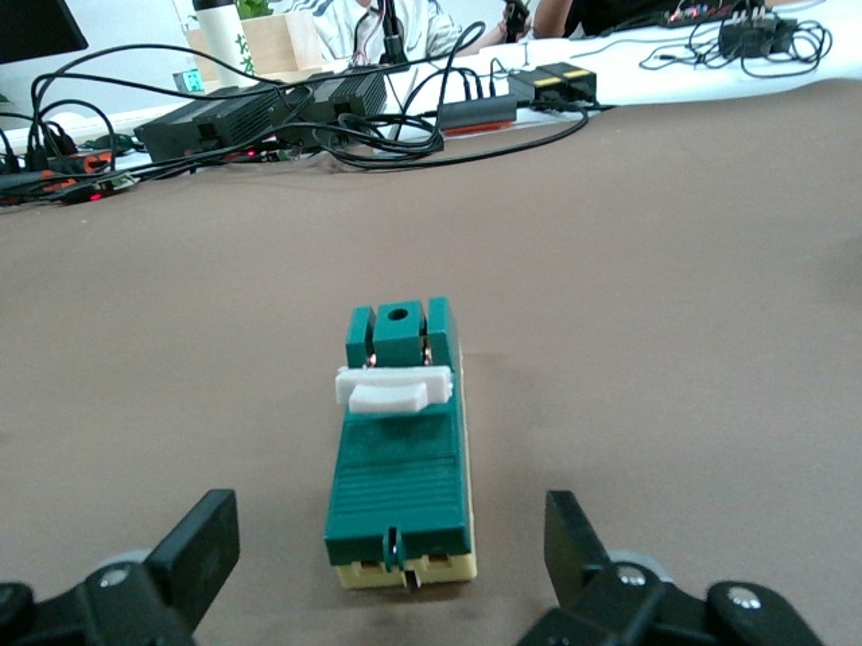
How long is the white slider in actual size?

0.038 m end to end.

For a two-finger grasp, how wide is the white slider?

That'd be about 0.015 m.

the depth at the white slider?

It's about 0.171 m away.

